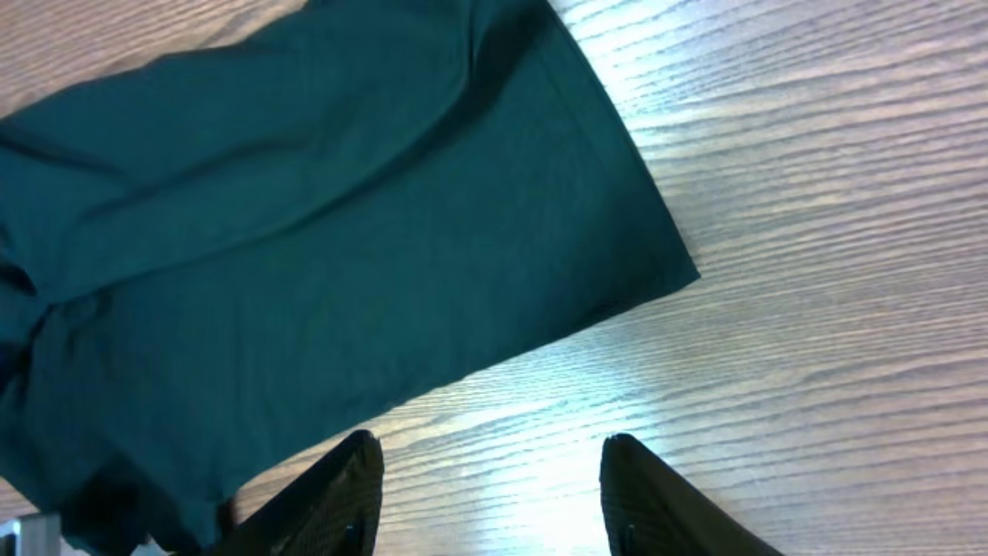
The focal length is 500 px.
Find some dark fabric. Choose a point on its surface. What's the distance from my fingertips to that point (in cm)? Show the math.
Where the fingertips would meet: at (488, 459), depth ≈ 9.5 cm
Dark fabric: at (331, 209), depth ≈ 32.6 cm
Forward = object depth − fingertip depth = 32.6 − 9.5 = 23.1 cm
Right of the fingertips ≈ -10.3 cm
Down from the fingertips ≈ -7.8 cm
Distance = √(forward² + right² + down²) = √(23.1² + (-10.3)² + (-7.8)²) = 26.5 cm
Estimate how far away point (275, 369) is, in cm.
36.2
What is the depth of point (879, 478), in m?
0.292
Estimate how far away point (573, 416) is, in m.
0.324
